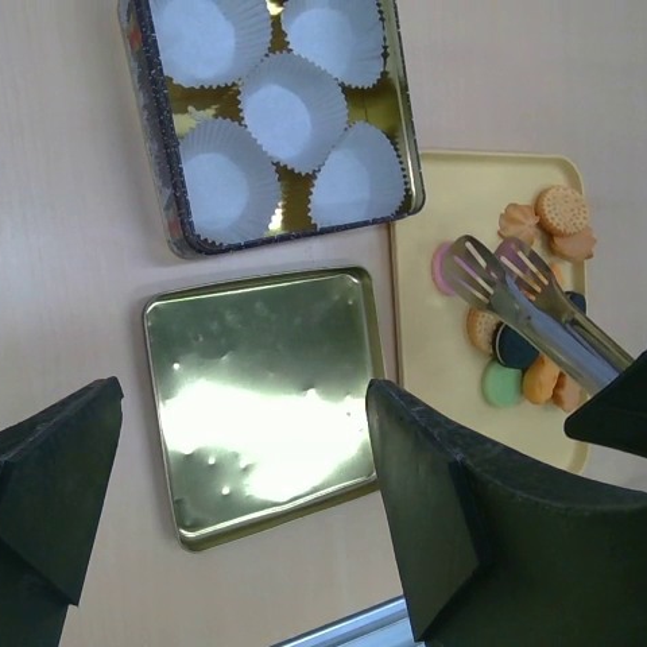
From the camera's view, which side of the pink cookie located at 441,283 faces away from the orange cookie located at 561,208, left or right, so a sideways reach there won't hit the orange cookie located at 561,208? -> left
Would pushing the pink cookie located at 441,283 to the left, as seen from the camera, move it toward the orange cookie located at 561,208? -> no
